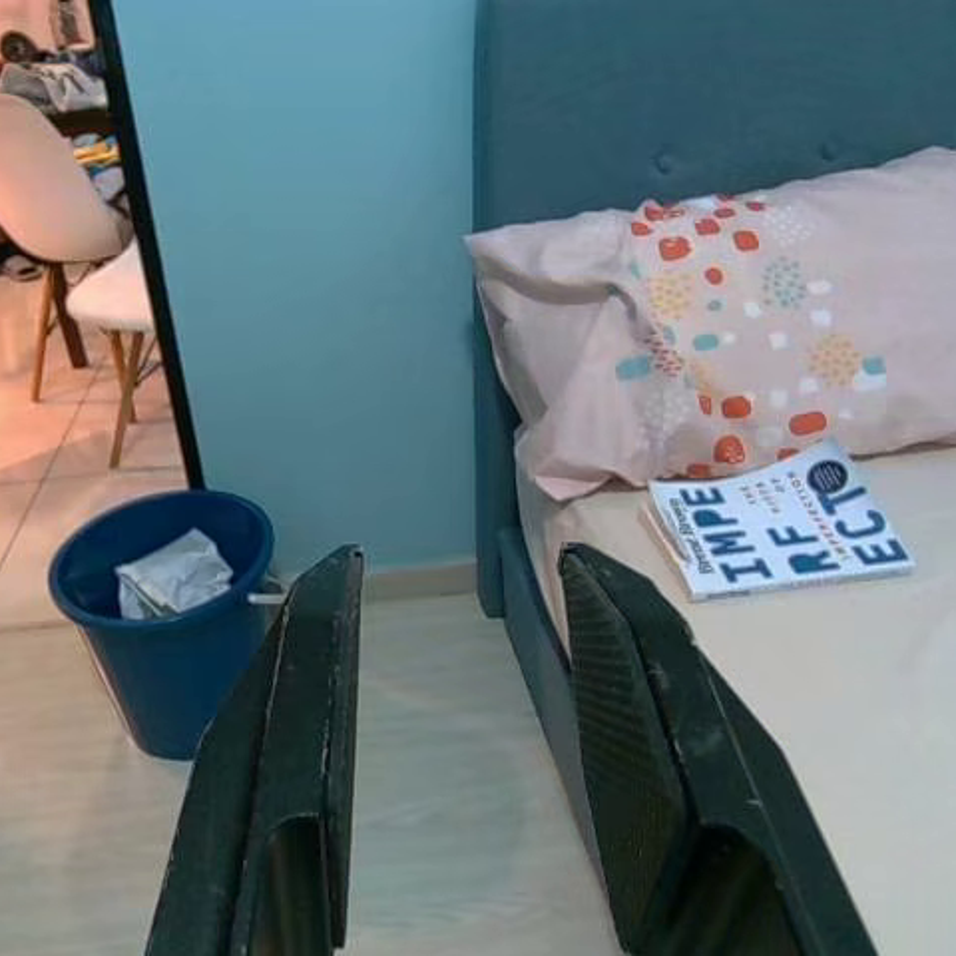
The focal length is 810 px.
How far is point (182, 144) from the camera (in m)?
0.975
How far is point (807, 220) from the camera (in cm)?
88.8
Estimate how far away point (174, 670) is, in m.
0.990
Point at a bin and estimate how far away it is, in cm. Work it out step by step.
Location: (170, 668)
Edges: (98, 662), (265, 569)
Span in the image = sqrt((265 - 98)**2 + (662 - 569)**2) = 191 px
Physical span ~ 24.1 cm
Depth = focal length * physical span / span in the image = 810 * 24.1 / 191 = 102.2 cm
